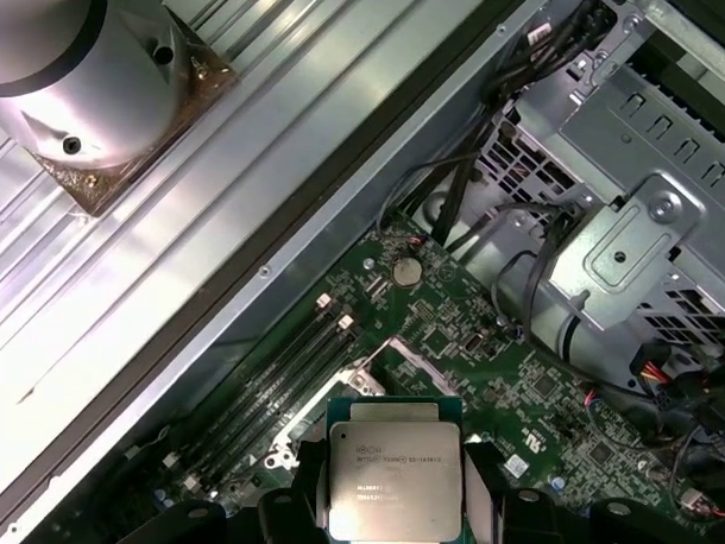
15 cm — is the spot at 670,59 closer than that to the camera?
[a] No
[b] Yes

a

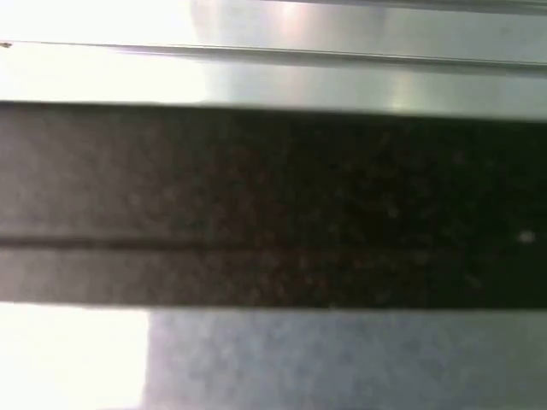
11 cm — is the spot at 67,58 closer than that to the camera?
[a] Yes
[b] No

b

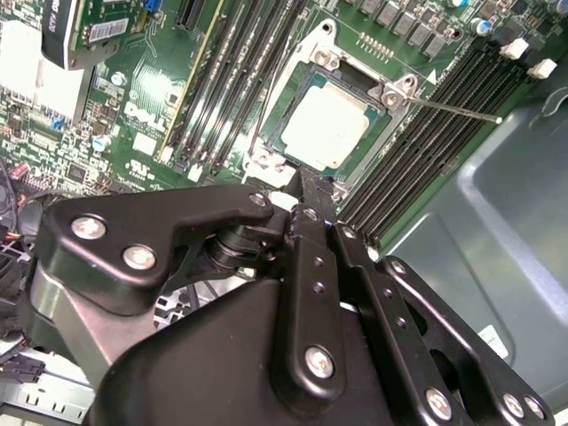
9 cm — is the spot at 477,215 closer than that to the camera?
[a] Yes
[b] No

b

